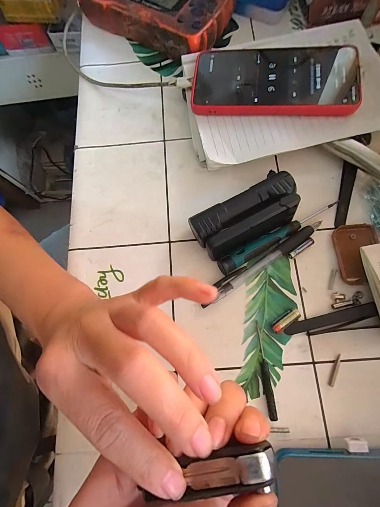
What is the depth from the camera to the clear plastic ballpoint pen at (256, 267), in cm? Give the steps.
Opposite edges: (201, 307), (320, 223)
Physical span parallel to the image plane ≈ 13.8 cm
Span in pixels = √((320 - 201)² + (307 - 223)²) = 146 px
Focal length ≈ 240 px
Distance = focal length · physical span / span in pixels = 240 · 13.8 / 146 = 22.7 cm
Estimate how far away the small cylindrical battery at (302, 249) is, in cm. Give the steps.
Opposite edges: (289, 258), (313, 239)
Physical span parallel to the image plane ≈ 3.0 cm
Span in pixels = √((313 - 289)² + (258 - 239)²) = 31 px
Distance = focal length · physical span / span in pixels = 240 · 3.0 / 31 = 23.2 cm
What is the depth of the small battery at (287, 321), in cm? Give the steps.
Opposite edges: (273, 331), (299, 311)
Physical span parallel to the image plane ≈ 2.9 cm
Span in pixels = √((299 - 273)² + (331 - 311)²) = 33 px
Distance = focal length · physical span / span in pixels = 240 · 2.9 / 33 = 21.1 cm
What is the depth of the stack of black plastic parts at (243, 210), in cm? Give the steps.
Opposite edges: (197, 241), (296, 185)
Physical span parallel to the image plane ≈ 10.7 cm
Span in pixels = √((296 - 197)² + (241 - 185)²) = 114 px
Distance = focal length · physical span / span in pixels = 240 · 10.7 / 114 = 22.5 cm
